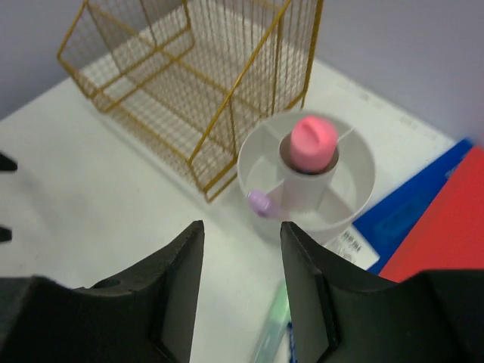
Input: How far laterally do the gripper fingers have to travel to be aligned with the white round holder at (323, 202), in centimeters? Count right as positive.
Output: +8.5
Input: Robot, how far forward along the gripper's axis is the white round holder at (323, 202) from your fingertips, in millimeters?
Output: 114
